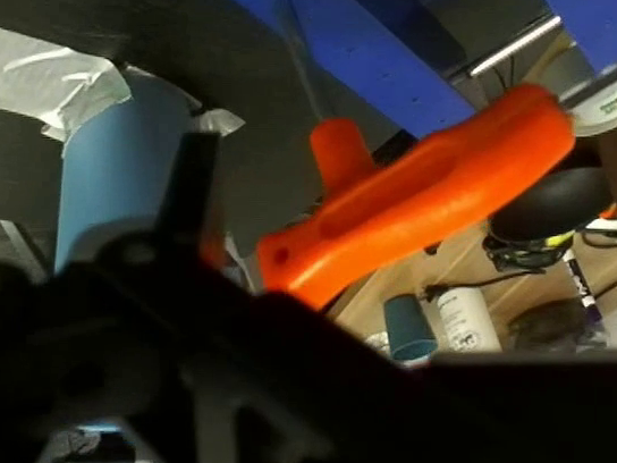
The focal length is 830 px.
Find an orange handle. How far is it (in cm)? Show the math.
Position in the image: (390, 212)
Opposite edges: (257, 250), (547, 91)
Apparent size = √((547 − 257)² + (250 − 91)²) = 331 px
Physical size ≈ 7.3 cm
Depth = focal length × physical size / apparent size = 830 × 7.3 / 331 = 18.3 cm
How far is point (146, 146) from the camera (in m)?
0.348
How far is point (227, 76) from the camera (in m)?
0.392
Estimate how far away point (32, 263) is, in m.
2.035
